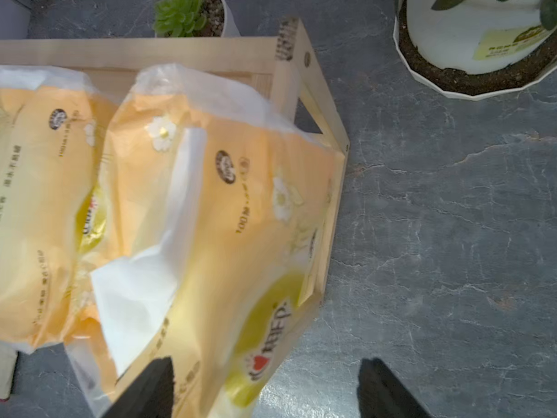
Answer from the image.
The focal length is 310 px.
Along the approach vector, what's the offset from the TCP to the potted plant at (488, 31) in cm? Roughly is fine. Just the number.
20
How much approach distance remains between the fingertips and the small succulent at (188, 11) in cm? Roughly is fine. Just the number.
30
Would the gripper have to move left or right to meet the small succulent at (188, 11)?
left
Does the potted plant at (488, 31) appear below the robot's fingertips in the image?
no
